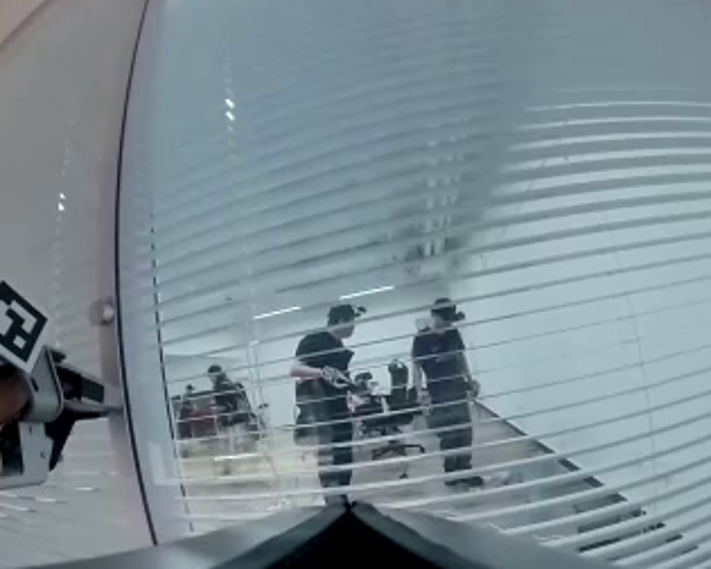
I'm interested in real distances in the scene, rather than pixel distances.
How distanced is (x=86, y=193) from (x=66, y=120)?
0.722ft

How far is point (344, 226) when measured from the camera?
0.332 m

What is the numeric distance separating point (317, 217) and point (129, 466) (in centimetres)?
34.8

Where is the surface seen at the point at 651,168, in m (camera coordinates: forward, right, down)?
(0.291, 0.309, -0.132)

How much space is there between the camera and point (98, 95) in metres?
0.476

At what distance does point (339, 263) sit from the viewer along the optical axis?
324 mm

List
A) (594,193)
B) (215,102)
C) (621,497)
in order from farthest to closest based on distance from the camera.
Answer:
(215,102), (594,193), (621,497)

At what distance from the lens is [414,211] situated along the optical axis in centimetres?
32.4

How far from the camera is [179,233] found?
37.1 centimetres

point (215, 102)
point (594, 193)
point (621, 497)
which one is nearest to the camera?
point (621, 497)

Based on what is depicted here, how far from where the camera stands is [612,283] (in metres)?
0.274

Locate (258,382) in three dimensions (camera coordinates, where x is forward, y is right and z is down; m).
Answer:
(0.312, -0.094, 0.094)

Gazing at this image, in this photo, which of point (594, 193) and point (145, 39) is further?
point (145, 39)

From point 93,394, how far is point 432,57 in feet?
1.663

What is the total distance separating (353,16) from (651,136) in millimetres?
388

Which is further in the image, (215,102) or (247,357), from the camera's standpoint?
(215,102)

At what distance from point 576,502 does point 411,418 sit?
0.558ft

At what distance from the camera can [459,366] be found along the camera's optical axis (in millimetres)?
283

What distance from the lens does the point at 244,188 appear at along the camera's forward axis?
0.366 meters

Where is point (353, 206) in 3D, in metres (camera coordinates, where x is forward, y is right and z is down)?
(0.336, -0.002, -0.077)

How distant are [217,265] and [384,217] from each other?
7.10 inches

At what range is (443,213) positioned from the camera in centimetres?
31.8

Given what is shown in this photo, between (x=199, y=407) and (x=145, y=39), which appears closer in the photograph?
(x=199, y=407)
